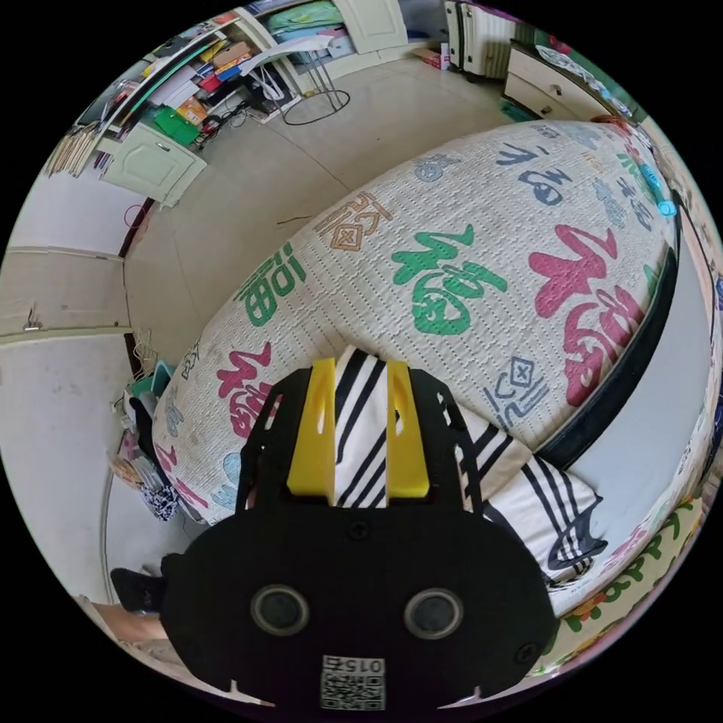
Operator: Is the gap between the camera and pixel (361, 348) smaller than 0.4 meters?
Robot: yes
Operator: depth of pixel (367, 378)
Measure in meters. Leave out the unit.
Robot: 0.19
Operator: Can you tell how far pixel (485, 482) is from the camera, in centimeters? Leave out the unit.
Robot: 18
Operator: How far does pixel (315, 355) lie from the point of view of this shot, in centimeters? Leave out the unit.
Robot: 21
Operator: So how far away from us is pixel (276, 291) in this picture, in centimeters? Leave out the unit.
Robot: 20
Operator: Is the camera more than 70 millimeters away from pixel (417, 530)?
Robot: no
